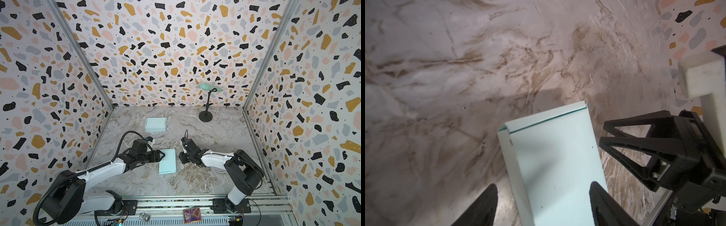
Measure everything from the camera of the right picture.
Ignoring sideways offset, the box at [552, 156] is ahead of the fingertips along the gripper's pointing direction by 3.2 centimeters.
